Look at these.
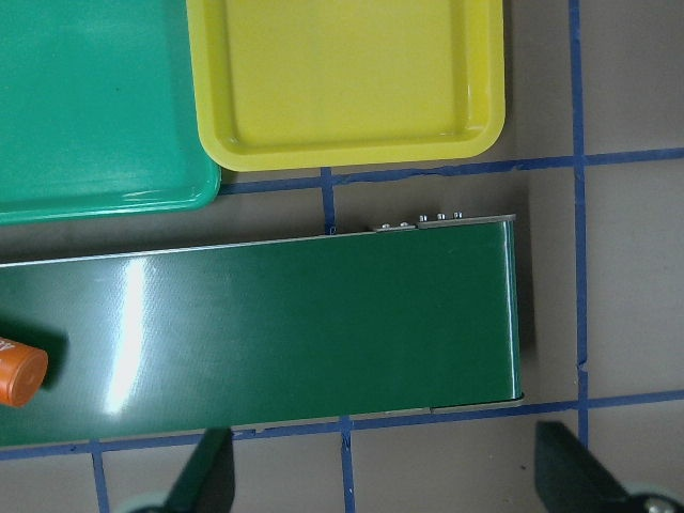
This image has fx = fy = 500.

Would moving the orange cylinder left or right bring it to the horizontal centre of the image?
right
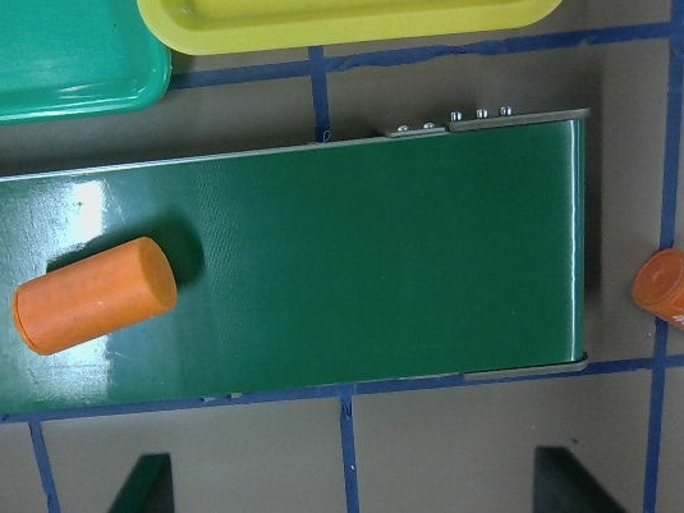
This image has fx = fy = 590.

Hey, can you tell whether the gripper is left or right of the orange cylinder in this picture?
right
